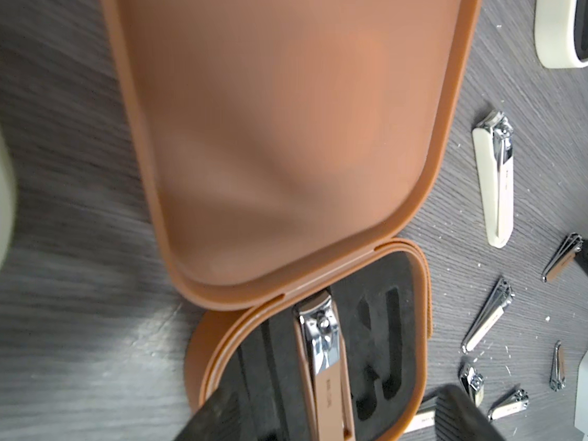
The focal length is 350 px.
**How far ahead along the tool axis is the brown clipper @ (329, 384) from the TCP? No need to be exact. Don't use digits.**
three centimetres

